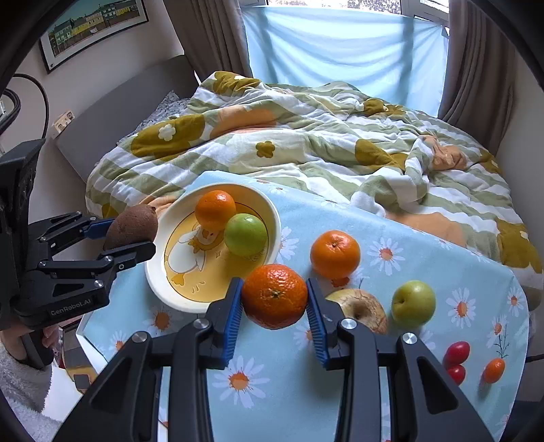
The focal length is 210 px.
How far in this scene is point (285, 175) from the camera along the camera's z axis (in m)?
0.603

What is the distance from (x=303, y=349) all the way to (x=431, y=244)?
0.233 meters

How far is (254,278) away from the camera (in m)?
0.105

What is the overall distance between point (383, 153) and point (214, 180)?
1.705ft

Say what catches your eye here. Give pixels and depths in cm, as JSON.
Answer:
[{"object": "dimpled tangerine", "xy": [274, 296], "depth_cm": 9.6}, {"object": "daisy-print worktop", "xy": [272, 391], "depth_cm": 18.0}]

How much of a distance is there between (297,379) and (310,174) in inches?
20.88

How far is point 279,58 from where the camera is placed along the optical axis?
107.1 cm

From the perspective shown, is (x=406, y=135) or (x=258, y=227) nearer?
(x=258, y=227)

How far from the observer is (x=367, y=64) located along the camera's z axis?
880 mm

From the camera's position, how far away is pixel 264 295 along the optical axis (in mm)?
97

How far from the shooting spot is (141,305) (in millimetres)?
256

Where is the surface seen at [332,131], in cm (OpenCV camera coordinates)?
(21.4, -36.4, 66.9)

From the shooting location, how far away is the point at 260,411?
16.7 cm

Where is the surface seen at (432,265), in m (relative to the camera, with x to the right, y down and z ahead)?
(0.224, 0.046, 0.227)

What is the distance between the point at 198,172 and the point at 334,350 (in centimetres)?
71.1

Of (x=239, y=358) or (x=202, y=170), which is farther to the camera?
(x=202, y=170)

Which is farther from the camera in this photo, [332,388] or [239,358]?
[239,358]

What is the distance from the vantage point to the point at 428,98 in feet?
2.790
